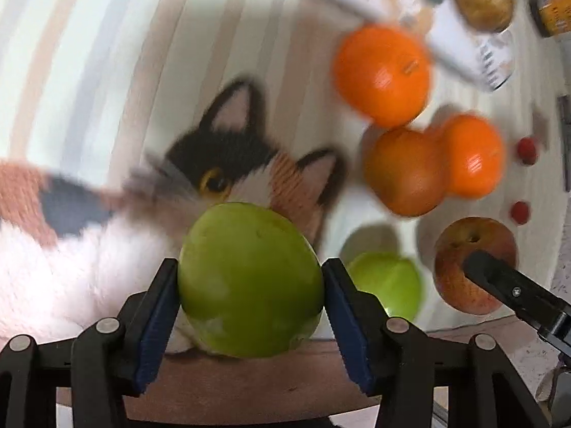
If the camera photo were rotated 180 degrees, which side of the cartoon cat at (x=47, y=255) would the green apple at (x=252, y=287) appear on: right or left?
left
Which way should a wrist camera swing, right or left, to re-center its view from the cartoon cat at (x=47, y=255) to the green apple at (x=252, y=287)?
right
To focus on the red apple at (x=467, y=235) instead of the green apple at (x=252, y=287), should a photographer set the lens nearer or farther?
farther
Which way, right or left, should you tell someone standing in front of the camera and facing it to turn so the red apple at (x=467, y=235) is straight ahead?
left
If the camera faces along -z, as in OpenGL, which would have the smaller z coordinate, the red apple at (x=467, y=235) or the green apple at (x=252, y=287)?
the red apple
